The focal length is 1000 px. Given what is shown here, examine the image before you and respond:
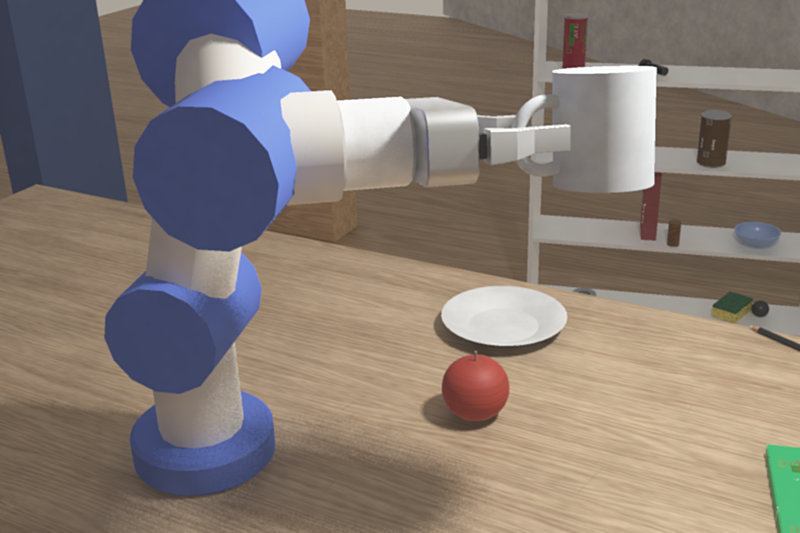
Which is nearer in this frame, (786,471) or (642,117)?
(642,117)

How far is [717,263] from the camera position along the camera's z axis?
280.2 cm

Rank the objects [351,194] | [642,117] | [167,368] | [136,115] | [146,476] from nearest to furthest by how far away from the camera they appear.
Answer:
[642,117] → [167,368] → [146,476] → [351,194] → [136,115]

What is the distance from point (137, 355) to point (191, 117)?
292mm

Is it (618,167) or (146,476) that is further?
(146,476)

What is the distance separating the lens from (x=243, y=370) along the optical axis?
108.9 cm

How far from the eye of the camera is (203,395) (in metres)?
0.881

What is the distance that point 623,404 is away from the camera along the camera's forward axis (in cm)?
100.8

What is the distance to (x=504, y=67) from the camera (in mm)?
4811

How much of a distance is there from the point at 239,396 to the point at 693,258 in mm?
2154

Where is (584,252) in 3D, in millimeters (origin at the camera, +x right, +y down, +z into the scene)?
(536, -40, 2892)

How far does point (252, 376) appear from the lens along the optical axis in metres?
1.077

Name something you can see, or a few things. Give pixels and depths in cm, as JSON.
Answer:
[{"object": "mug", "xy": [599, 128], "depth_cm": 71.2}]

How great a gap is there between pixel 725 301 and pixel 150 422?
6.201 ft

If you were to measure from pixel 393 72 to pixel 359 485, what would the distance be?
405.9 centimetres

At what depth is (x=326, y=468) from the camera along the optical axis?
3.039ft

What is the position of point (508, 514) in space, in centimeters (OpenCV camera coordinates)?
(9.4, 21.4, 86.1)

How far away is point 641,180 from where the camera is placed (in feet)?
2.385
